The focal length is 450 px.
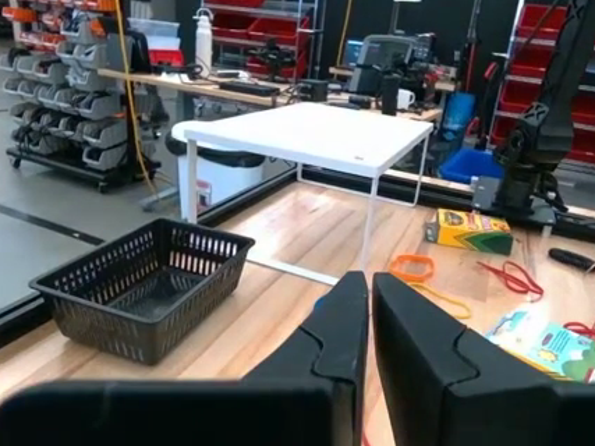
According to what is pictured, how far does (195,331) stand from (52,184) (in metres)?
2.929

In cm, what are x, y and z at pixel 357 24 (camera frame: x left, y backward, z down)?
(-52.5, -387.1, -172.8)

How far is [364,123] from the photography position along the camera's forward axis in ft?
2.036

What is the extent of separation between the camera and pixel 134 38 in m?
2.419

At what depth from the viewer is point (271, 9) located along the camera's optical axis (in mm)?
4195

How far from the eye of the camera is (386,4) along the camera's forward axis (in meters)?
3.718

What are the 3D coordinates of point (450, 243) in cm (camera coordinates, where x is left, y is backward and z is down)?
(-20.5, -59.1, 2.7)

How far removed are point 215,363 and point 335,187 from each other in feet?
1.565

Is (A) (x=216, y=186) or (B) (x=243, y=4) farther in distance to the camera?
(B) (x=243, y=4)

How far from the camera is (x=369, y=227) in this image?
0.444 m

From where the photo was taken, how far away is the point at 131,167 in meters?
2.964

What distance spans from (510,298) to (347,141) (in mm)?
249

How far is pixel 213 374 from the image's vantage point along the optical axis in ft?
1.131

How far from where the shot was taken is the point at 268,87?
2.197 m

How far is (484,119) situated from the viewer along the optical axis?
139.49 inches

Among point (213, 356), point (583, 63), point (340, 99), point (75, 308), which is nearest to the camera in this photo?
point (75, 308)

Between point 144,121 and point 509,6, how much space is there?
9.286ft

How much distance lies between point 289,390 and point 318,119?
60.5cm

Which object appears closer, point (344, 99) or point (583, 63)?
point (583, 63)

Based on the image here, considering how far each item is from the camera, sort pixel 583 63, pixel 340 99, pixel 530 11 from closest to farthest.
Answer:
pixel 583 63 → pixel 340 99 → pixel 530 11

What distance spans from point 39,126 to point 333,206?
2825mm

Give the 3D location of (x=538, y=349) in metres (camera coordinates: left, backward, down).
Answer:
(-0.195, -0.352, 0.102)
